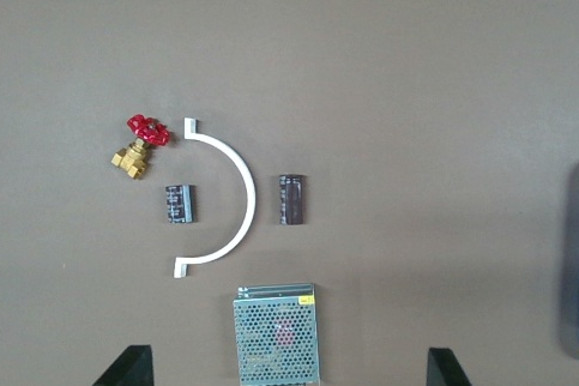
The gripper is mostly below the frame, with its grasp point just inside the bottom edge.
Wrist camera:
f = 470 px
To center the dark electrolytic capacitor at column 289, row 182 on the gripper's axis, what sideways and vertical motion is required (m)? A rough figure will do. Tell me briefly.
You'd move 0.03 m left and 0.04 m up.
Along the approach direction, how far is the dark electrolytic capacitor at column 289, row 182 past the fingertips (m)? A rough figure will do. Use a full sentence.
For the fingertips to be even with the dark electrolytic capacitor at column 289, row 182, the arm must advance 0.41 m.
